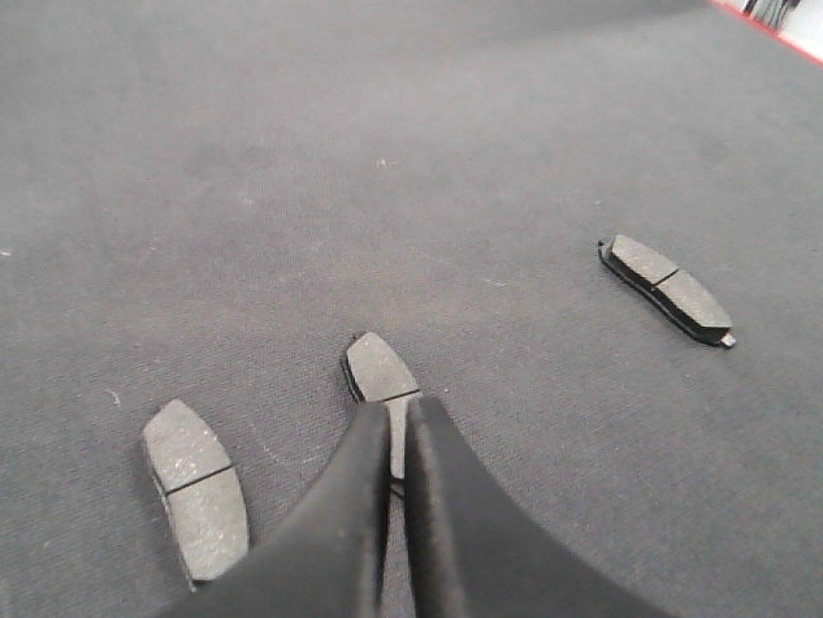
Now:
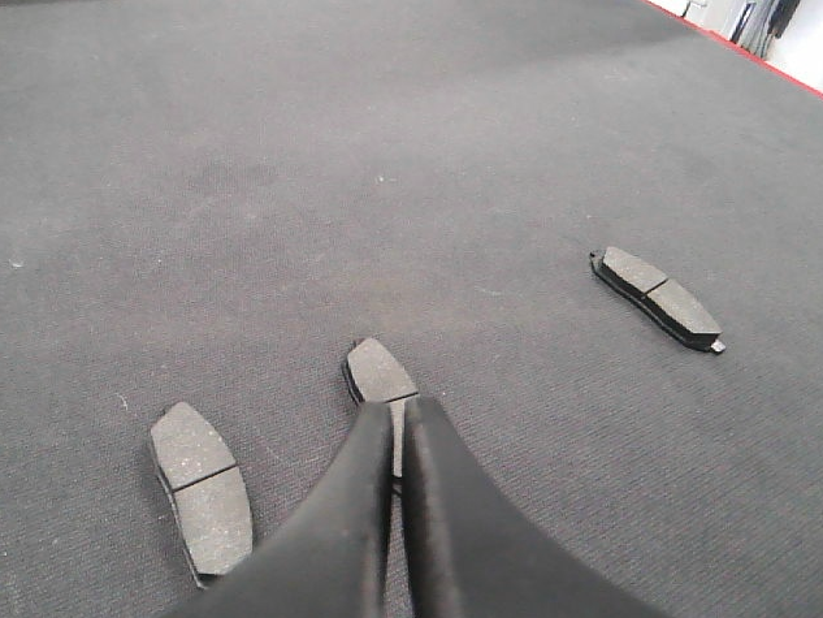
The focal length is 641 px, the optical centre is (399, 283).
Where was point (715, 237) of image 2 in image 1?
[727, 224]
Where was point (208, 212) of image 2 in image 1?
[204, 197]
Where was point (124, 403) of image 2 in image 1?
[116, 400]
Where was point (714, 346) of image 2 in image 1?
[724, 340]
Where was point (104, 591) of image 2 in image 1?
[96, 597]
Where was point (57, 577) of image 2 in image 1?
[48, 582]
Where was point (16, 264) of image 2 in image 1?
[4, 253]
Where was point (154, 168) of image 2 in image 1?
[147, 149]
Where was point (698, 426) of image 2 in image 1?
[707, 423]
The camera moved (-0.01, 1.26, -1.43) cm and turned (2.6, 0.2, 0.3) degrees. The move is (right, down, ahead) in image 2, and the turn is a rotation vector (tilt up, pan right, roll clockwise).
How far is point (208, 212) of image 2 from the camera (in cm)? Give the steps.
Same point in image 1: (204, 197)
Lens distortion: small
With the camera's turn undone = (204, 197) rotated by (-2.6, -0.2, -0.3) degrees = (202, 227)
Shift in y = 227 - 212 = 15 px
Pixels from centre = 227 - 283 = -56 px
Depth = (focal length * move down - pixels from centre * move ahead) / shift = (641 * 1.26 - (-56) * (-1.43)) / 15 = (807.66 - 80.08) / 15 = 727.58 / 15 = 48.5 cm
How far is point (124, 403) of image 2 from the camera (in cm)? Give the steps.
Same point in image 1: (116, 400)
Lens distortion: small
With the camera's turn undone = (116, 400) rotated by (-2.6, -0.2, -0.3) degrees = (111, 432)
Shift in y = 432 - 403 = 29 px
Pixels from centre = 432 - 283 = 149 px
Depth = (focal length * move down - pixels from centre * move ahead) / shift = (641 * 1.26 - 149 * (-1.43)) / 29 = (807.66 - (-213.07)) / 29 = 1020.73 / 29 = 35.2 cm
